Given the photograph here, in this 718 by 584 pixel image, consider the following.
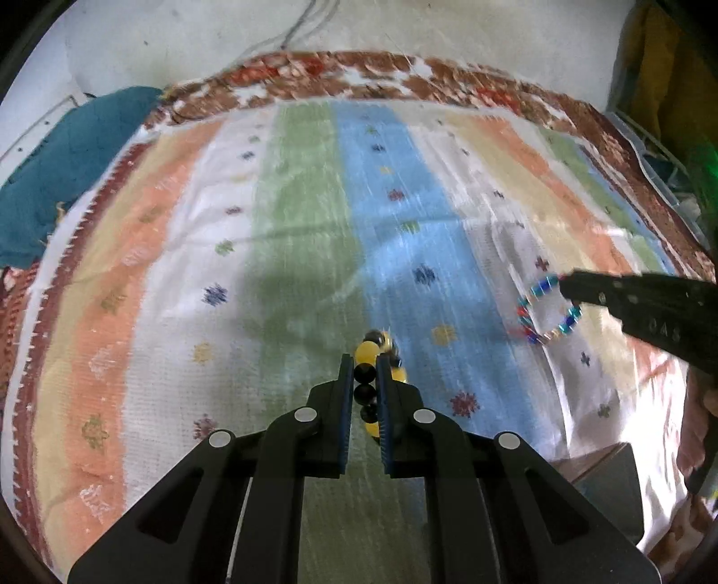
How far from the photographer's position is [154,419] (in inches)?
5.91

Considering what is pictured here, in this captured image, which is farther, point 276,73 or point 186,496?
point 276,73

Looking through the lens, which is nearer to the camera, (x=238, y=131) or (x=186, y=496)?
(x=186, y=496)

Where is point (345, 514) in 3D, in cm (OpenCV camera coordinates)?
(-1.2, 13.6, 13.3)

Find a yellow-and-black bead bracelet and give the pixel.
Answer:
(367, 351)

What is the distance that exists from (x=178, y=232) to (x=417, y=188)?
11.27 inches

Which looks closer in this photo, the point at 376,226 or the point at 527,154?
the point at 376,226

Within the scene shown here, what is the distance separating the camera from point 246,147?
0.35 metres

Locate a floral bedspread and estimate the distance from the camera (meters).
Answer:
(314, 72), 0.563 meters

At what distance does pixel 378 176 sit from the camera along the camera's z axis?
1.058ft

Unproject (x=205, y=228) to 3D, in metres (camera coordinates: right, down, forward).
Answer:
(-0.173, -0.075, 0.261)

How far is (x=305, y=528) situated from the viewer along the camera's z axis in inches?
4.88

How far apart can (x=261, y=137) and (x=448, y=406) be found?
445 millimetres

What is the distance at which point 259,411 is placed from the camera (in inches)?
6.57

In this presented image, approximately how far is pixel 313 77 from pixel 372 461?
0.80 m

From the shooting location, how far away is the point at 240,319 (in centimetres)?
20.7

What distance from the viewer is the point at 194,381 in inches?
6.77

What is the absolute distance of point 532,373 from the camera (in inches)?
7.64

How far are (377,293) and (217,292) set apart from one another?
0.461ft

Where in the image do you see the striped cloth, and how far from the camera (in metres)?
[292,216], 0.277 metres
